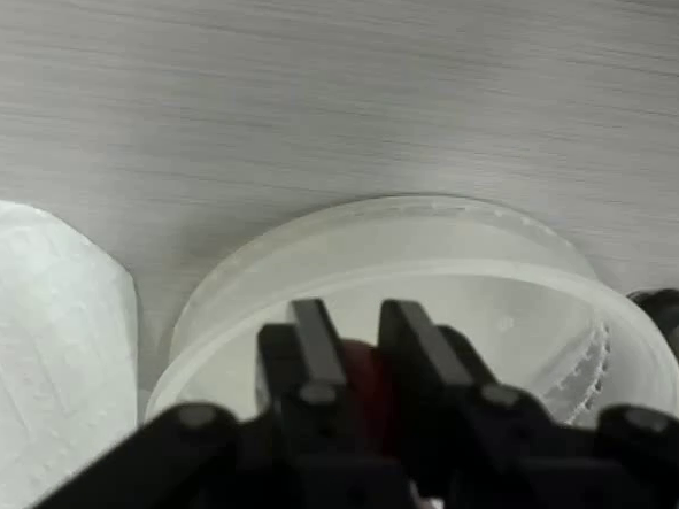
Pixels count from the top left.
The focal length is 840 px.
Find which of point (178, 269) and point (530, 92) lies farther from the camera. Point (178, 269).
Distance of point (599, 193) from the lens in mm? ~412 millimetres.
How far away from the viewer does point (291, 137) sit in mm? ~362 millimetres.
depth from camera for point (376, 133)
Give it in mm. ~367 millimetres.
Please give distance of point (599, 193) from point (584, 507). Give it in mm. ~328 millimetres.
